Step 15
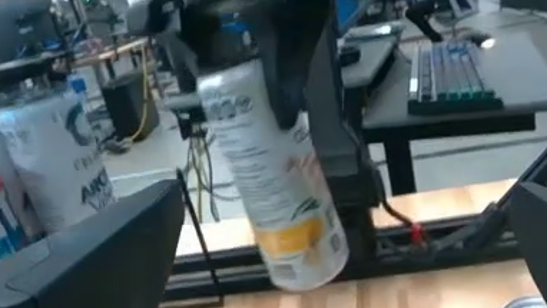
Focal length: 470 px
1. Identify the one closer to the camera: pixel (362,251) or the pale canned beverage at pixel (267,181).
The pale canned beverage at pixel (267,181).
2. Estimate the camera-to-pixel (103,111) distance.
474.1 cm.
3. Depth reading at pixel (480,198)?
62.1 cm.
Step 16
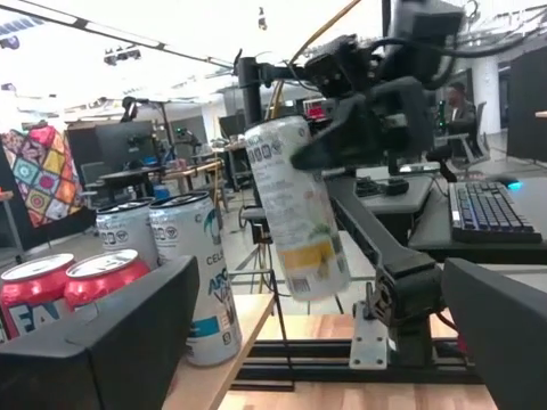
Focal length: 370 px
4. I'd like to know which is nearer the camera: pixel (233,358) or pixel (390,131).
Pixel (390,131).
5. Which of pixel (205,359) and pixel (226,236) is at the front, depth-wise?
Pixel (205,359).
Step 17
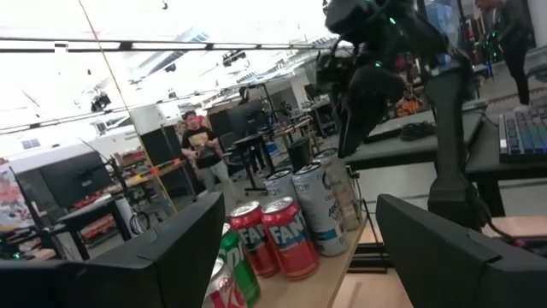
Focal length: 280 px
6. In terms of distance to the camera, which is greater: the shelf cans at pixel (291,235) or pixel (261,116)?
Pixel (261,116).
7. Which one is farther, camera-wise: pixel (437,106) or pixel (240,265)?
Pixel (437,106).
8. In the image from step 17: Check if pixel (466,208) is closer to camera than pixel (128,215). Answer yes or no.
Yes.
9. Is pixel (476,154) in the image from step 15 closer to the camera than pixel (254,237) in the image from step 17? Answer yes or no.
No.
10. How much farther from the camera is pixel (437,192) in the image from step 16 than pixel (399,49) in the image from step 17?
68.6 cm.
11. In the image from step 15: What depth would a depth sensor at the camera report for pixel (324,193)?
30.4 cm.
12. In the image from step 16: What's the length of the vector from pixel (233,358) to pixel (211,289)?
7.5 cm.
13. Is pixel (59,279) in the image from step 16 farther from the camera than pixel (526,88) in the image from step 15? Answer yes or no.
No.
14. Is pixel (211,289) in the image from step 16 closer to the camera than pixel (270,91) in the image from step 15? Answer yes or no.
No.
